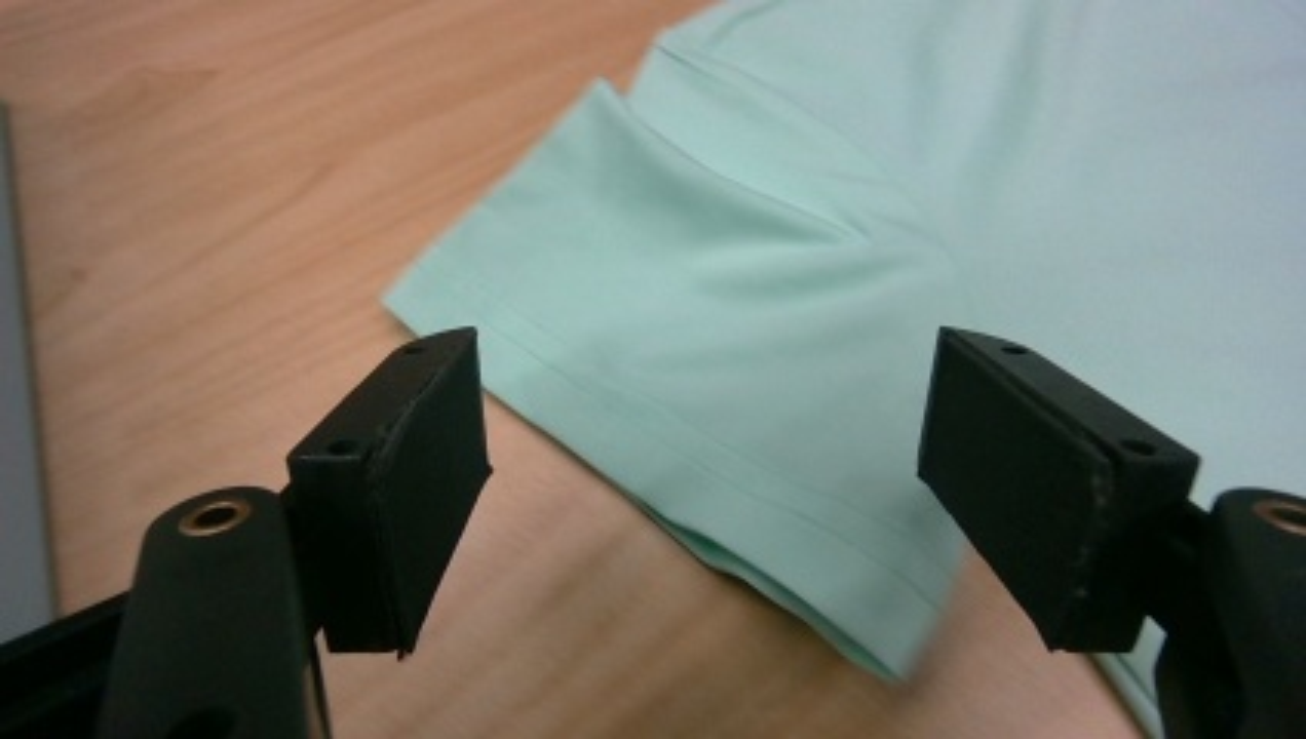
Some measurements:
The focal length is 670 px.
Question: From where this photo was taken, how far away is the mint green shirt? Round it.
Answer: 6 inches

